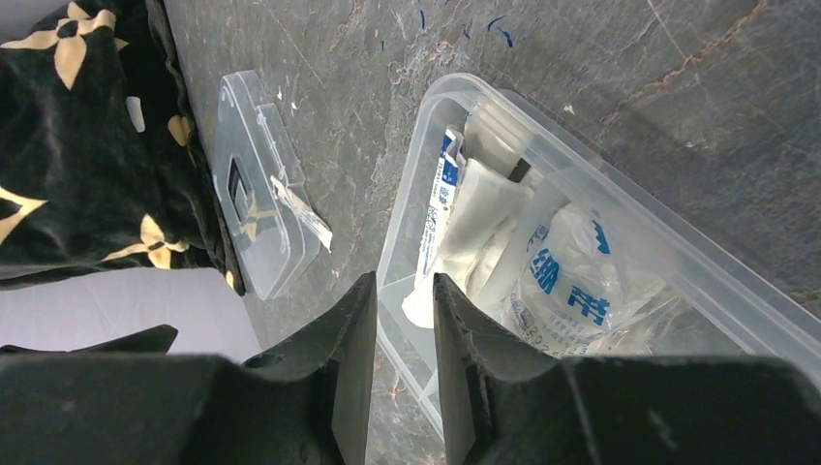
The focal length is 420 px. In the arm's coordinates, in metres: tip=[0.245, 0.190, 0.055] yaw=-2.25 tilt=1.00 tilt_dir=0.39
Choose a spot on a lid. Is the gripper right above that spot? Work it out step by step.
Lid: pixel (275, 244)
Where the gripper would land: (446, 263)
Error right in the picture ≈ -0.297 m
Error up in the picture ≈ -0.128 m, after correcting for the viewing angle (in raw pixels, the point is above the landing spot)
Picture right, in the arm's axes = (cos(yaw), sin(yaw)) = (cos(-2.25), sin(-2.25)) = (-0.628, -0.778)
Picture up, in the arm's axes = (-sin(yaw), cos(yaw)) = (0.778, -0.628)
Move = error right × picture right + error up × picture up = -0.297 × (-0.628, -0.778) + (-0.128) × (0.778, -0.628) = (0.087, 0.311) m
Target = tip + move = (0.245, 0.190) + (0.087, 0.311) = (0.332, 0.501) m
Distance to move = √(0.087² + 0.311²) = 0.323 m
Lined up (within 0.02 m)? 0.323 ≥ 0.02, so no
